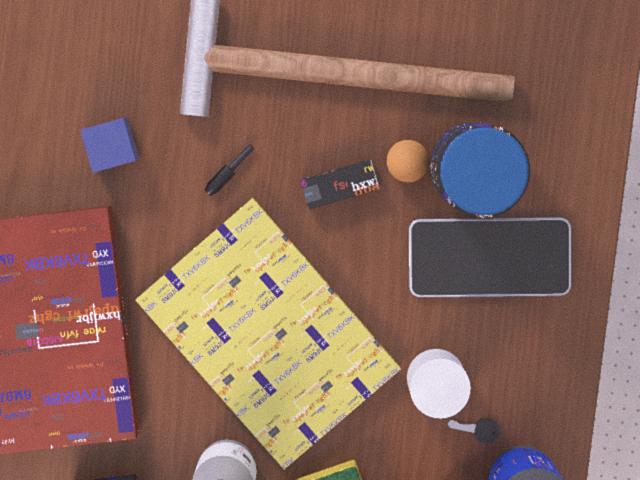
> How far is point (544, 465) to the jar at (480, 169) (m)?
About 0.28 metres.
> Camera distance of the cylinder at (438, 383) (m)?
It's roughly 1.83 metres from the lens.
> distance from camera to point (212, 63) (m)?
The camera is 1.85 metres from point (212, 63).
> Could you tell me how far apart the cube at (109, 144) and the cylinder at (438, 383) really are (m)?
Around 0.38 metres.
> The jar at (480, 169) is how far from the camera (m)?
It's roughly 1.75 metres from the lens.
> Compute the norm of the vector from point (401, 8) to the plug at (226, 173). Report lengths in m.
Straight line: 0.23 metres.
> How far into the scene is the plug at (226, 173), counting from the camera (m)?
Roughly 1.87 metres.
